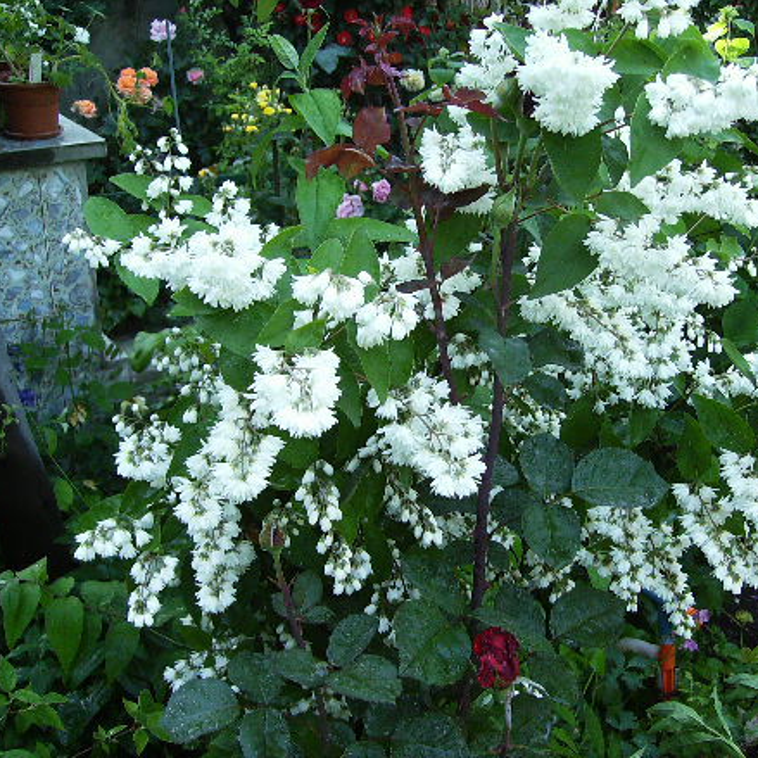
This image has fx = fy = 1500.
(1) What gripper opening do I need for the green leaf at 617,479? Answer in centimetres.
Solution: about 5 centimetres
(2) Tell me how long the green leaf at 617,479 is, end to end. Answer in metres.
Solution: about 0.08 metres
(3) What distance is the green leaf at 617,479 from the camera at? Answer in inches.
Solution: about 50 inches
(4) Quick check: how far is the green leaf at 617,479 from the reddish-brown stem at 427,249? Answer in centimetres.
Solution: about 25 centimetres
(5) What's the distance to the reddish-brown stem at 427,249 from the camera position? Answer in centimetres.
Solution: about 121 centimetres
